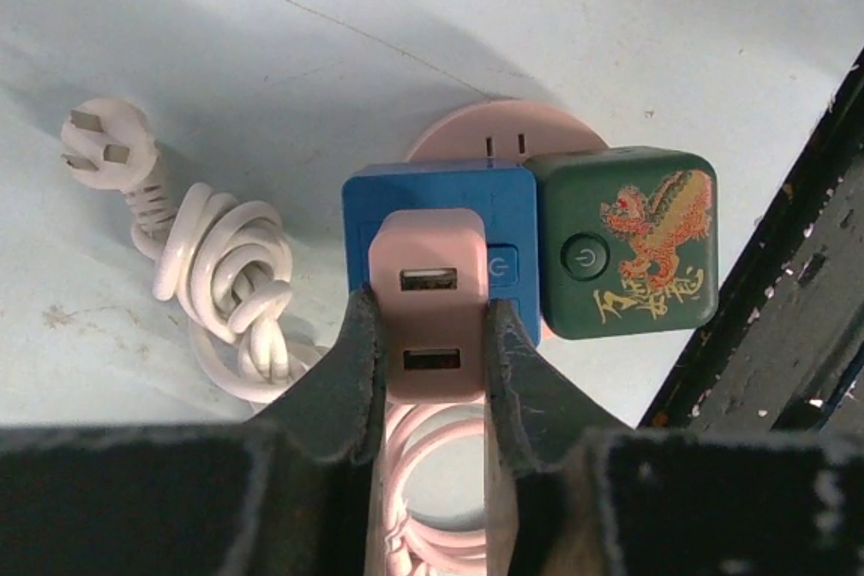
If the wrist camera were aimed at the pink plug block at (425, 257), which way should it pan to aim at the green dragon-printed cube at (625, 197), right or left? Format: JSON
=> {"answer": "right"}
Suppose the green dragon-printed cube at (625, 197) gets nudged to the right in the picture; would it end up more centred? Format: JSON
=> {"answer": "no"}
